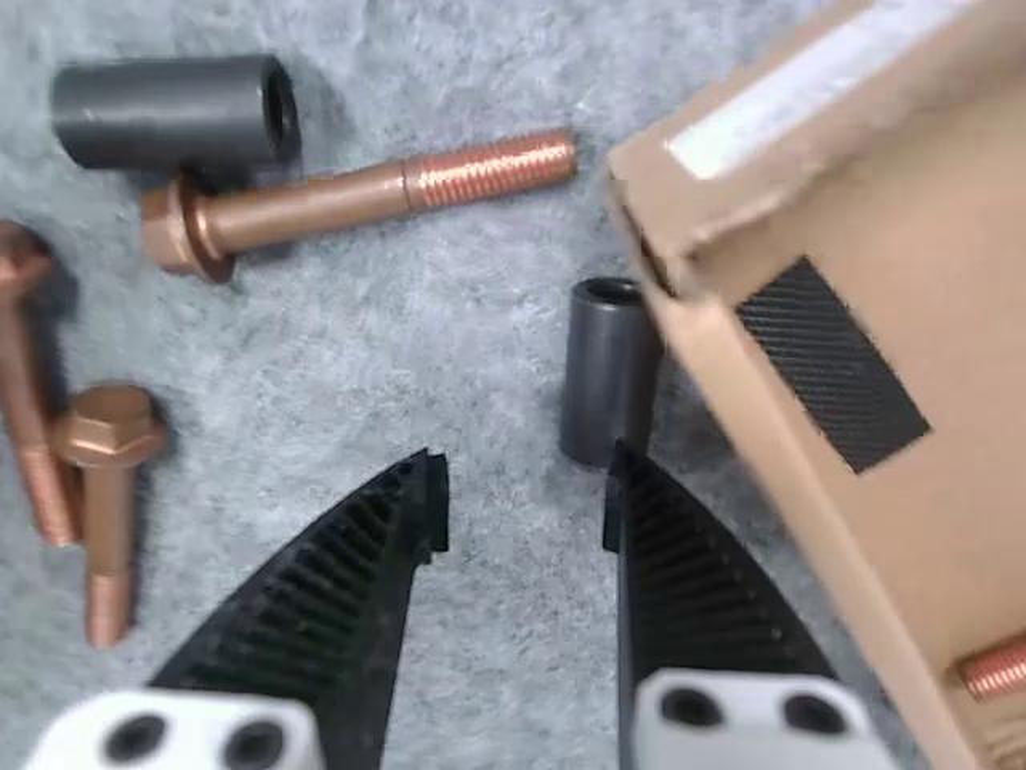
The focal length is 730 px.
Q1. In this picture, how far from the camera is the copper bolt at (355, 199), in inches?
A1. Maybe 4.9 inches.

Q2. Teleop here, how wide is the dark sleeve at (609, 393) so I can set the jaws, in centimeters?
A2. The dark sleeve at (609, 393): about 1.7 centimeters.

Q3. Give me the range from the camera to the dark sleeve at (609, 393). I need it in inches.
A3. Its depth is about 5.2 inches.

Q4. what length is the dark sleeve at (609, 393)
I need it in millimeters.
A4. It's 36 millimeters long.

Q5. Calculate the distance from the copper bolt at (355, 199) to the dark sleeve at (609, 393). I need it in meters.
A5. Roughly 0.056 meters.

